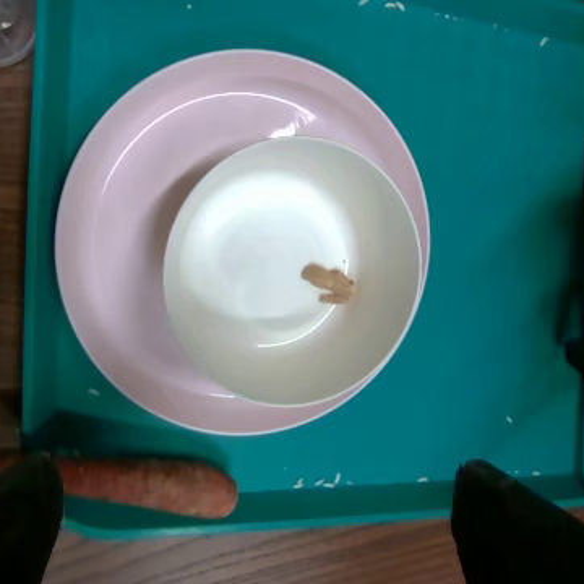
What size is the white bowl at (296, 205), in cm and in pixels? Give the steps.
Physical size ≈ 12.4 cm
Opposite edges: (292, 138), (292, 404)
Apparent size = 404 - 138 = 266 px
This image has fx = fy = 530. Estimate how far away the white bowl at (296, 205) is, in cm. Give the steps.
Depth = focal length · physical size / apparent size = 530 · 12.4 / 266 = 24.7 cm
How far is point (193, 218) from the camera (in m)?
0.26
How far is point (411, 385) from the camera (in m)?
0.32
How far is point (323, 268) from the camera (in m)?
0.28
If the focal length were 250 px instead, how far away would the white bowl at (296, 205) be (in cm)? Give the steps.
Depth = focal length · physical size / apparent size = 250 · 12.4 / 266 = 11.7 cm
